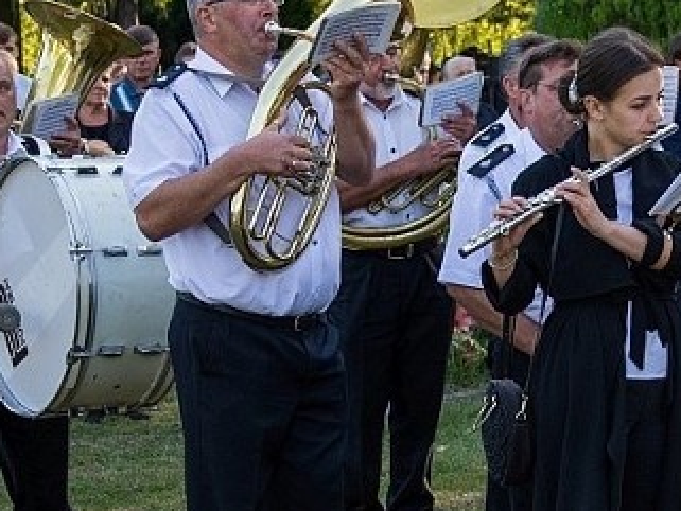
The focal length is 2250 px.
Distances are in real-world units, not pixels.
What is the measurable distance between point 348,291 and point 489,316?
1952 mm

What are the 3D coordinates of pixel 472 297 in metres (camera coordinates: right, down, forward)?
(0.43, 0.14, 7.42)

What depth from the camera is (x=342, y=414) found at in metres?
6.84

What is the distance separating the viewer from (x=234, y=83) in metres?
6.67

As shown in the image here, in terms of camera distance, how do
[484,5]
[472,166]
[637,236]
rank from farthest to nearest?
1. [484,5]
2. [472,166]
3. [637,236]

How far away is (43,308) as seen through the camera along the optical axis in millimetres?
7465

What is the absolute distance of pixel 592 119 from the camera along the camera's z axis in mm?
5889

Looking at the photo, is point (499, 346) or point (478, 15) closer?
point (499, 346)

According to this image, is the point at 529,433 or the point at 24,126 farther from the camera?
the point at 24,126

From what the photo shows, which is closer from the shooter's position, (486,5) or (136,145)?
(136,145)

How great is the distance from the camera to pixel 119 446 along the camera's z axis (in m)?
12.6

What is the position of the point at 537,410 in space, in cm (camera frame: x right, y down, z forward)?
(51, 41, 587)

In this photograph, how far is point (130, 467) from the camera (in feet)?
38.8

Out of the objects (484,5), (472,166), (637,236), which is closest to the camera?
(637,236)

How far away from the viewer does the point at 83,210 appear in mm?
7436

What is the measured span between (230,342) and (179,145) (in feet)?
1.91

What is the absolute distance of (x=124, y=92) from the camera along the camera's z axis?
49.0 feet

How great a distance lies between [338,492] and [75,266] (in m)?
1.22

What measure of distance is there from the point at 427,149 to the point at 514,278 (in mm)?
2818

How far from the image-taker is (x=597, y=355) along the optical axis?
5.77 meters

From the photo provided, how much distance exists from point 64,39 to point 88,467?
11.2 ft

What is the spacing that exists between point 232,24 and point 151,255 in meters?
1.15

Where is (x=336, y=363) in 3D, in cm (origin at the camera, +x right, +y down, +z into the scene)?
(-1, 32, 677)
